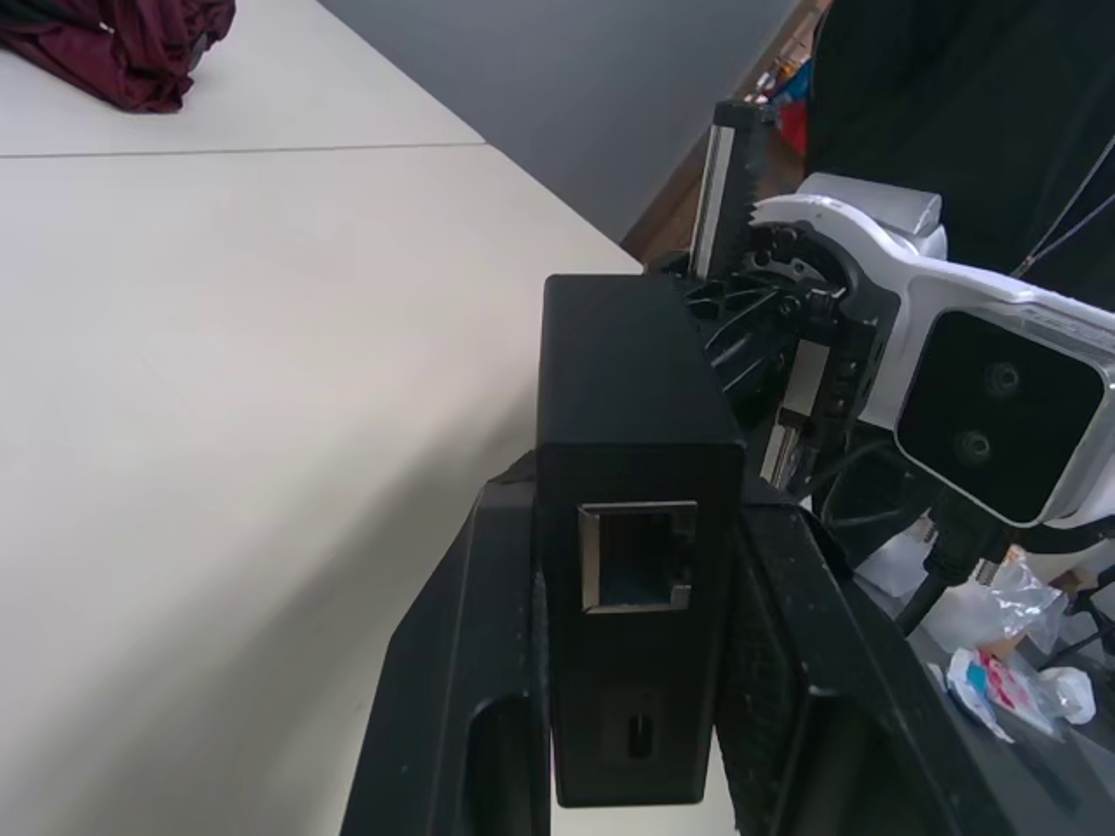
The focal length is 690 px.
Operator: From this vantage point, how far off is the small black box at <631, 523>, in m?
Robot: 0.069
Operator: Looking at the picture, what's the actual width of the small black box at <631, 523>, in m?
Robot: 0.019
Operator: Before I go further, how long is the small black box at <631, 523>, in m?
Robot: 0.071
